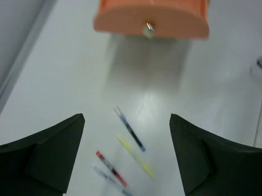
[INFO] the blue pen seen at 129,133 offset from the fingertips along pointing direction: 0.13 m
